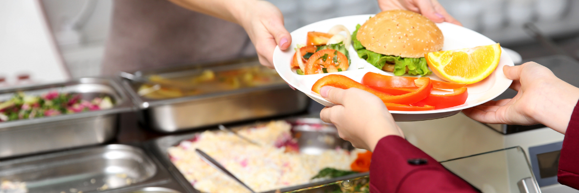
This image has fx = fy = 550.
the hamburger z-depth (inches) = 25.8
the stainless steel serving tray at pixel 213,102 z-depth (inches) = 32.1
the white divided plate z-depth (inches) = 26.0
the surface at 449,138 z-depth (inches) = 25.5
